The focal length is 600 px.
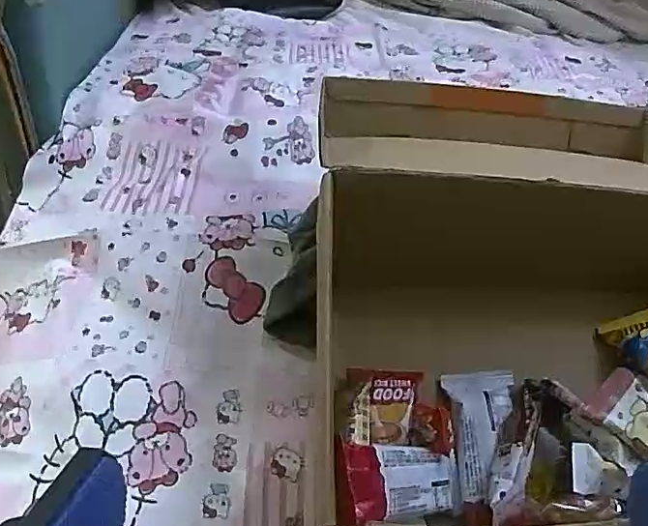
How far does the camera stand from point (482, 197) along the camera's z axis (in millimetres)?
316

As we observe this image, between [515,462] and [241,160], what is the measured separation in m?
0.37

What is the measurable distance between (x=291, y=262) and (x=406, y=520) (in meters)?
0.23

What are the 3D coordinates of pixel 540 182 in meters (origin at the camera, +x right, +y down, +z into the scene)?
(0.117, -0.045, 0.307)

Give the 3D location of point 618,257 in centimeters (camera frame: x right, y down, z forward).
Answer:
(19.2, -0.5, 35.8)

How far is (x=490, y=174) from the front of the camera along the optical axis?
0.31 meters

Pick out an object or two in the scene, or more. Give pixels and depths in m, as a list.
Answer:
- red packet (387, 416): 0.318 m
- teal chair (63, 5): 0.527 m

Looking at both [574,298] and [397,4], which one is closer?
[574,298]

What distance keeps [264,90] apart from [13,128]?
0.900 ft

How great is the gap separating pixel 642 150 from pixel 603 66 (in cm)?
42.4

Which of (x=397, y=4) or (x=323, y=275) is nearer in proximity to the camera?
(x=323, y=275)

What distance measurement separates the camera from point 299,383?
0.37 meters

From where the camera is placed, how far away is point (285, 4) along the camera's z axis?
90.4 cm

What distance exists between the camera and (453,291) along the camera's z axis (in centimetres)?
38.4

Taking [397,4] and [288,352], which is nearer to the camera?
[288,352]

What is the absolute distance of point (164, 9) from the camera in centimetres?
89.5

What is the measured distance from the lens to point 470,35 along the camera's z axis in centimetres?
87.4

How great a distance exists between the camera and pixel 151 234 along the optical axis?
460 mm
